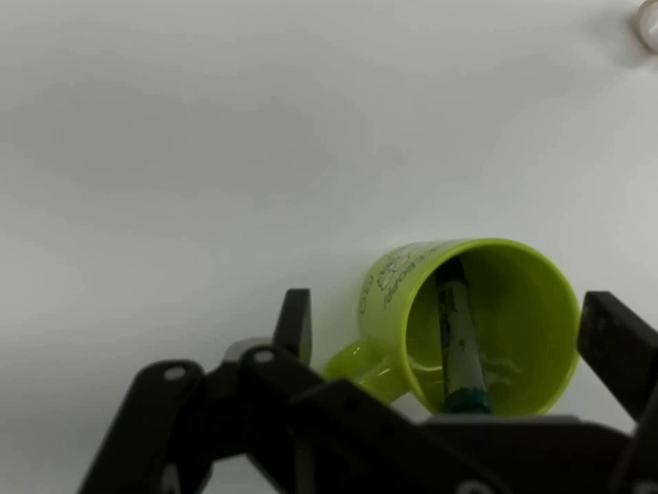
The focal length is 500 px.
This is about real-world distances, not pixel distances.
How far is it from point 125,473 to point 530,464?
0.067m

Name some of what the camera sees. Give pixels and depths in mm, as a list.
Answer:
- mug [386, 287]: 248 mm
- marker [461, 337]: 230 mm

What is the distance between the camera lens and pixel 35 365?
28.0 cm

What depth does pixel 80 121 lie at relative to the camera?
28.4 cm

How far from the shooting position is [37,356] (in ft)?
0.920

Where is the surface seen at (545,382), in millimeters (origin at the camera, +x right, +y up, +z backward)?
(100, -63, -229)

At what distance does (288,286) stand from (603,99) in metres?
0.241

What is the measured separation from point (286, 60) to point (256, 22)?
2.7 cm

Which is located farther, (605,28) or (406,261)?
(605,28)

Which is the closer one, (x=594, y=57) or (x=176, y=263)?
(x=176, y=263)

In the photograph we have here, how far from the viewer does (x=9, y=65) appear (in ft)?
0.916

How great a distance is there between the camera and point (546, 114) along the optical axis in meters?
0.321

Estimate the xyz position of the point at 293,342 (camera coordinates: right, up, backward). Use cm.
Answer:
(-0.9, -2.4, -12.6)

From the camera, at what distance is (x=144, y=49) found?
0.289 m

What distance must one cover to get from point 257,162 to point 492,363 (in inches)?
6.91

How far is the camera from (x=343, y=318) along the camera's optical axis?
0.303m

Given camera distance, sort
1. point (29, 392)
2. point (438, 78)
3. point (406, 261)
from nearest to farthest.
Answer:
point (406, 261), point (29, 392), point (438, 78)

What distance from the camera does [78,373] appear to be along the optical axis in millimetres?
283
